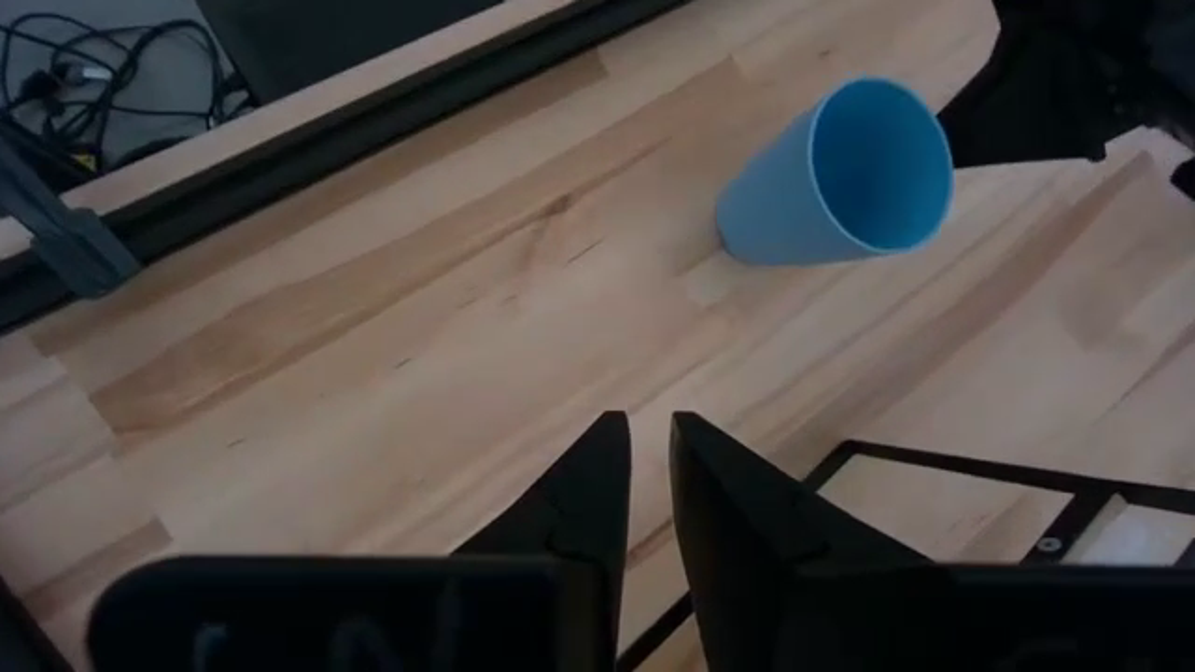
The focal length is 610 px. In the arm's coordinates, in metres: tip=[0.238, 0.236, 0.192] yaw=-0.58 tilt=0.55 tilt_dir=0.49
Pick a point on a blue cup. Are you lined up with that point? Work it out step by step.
Blue cup: pixel (841, 195)
Spot straight below the gripper: (509, 431)
Gap right in the image: about 0.165 m
Gap up in the image: about 0.122 m
Image right, in the arm's axes = (cos(yaw), sin(yaw)) = (cos(-0.58), sin(-0.58)) = (0.836, -0.548)
Image up, in the arm's axes = (-sin(yaw), cos(yaw)) = (0.548, 0.836)
Move = gap right * image right + gap up * image up = 0.165 * (0.836, -0.548) + 0.122 * (0.548, 0.836) = (0.205, 0.012) m
New position = tip + move = (0.238, 0.236) + (0.205, 0.012) = (0.443, 0.248) m
Length of the move = sqrt(0.205^2 + 0.012^2) = 0.205 m
Lined up (within 0.02 m)? 0.205 >= 0.02, so no
